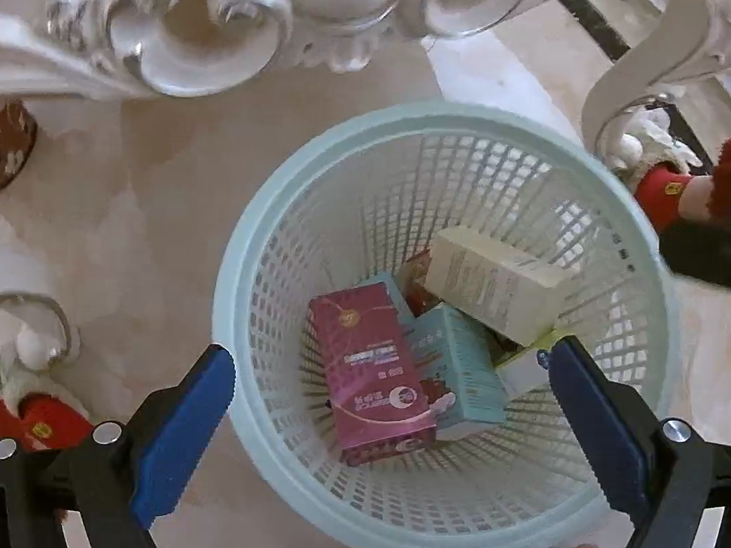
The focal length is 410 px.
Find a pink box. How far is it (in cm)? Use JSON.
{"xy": [381, 411], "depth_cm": 23.4}
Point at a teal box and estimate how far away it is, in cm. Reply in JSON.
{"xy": [448, 347], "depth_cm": 26.5}
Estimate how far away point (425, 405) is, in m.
0.237
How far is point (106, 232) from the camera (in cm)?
43.1
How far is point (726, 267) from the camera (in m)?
0.084
